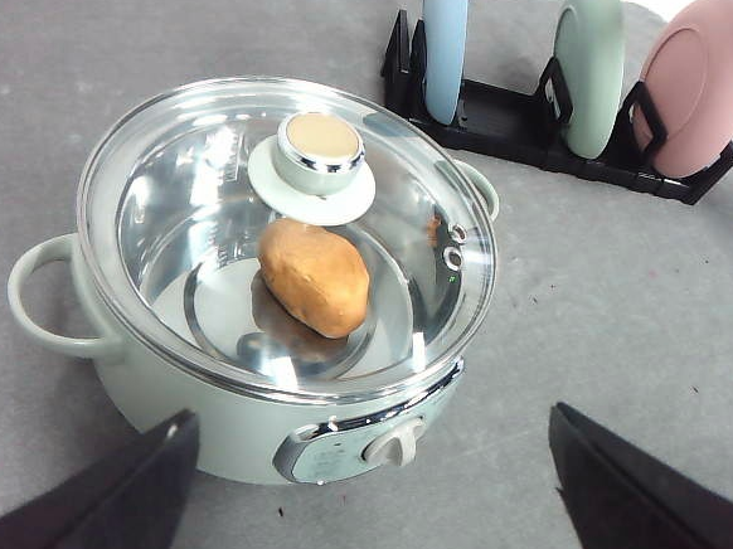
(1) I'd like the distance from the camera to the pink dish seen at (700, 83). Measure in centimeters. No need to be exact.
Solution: 58 cm
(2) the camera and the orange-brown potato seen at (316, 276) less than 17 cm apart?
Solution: No
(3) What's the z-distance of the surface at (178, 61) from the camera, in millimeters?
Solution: 624 mm
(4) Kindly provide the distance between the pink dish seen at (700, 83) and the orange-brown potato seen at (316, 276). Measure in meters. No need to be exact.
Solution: 0.47 m
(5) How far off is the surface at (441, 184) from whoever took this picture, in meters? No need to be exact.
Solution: 0.40 m
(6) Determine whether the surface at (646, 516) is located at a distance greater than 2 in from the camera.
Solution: Yes
